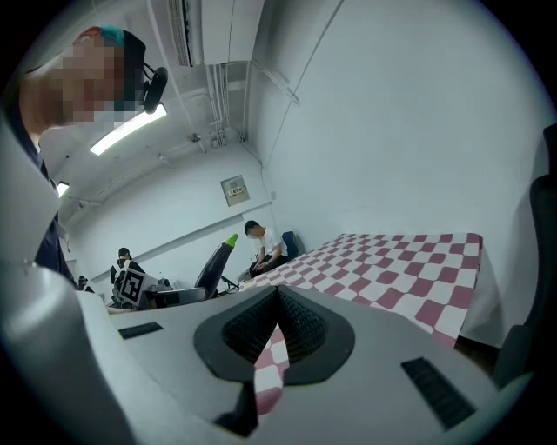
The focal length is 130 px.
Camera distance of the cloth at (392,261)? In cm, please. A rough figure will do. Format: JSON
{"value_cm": 48}
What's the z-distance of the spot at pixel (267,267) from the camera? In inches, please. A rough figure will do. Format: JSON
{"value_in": 71}
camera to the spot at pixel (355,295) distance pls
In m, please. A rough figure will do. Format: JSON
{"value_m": 0.41}
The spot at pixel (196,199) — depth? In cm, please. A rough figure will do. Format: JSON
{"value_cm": 240}
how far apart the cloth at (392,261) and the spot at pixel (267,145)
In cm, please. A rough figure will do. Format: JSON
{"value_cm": 221}
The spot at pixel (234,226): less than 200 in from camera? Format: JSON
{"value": true}
